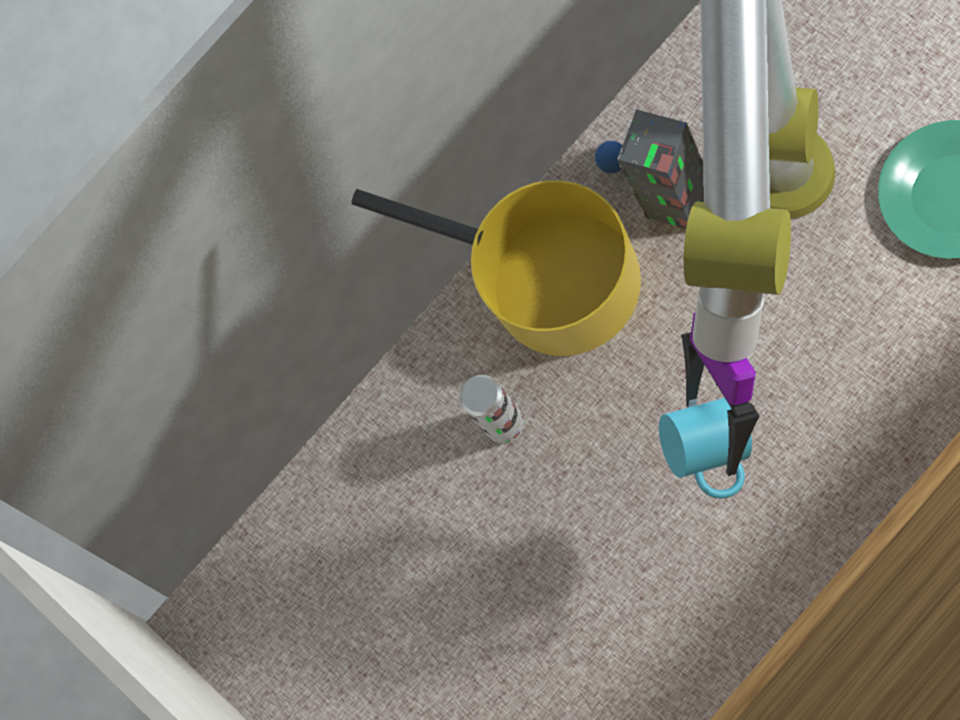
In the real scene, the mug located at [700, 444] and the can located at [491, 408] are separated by 1.1 ft, point to point.
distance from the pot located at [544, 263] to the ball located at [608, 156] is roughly 0.5 ft
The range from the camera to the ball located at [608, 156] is 10.5 ft.
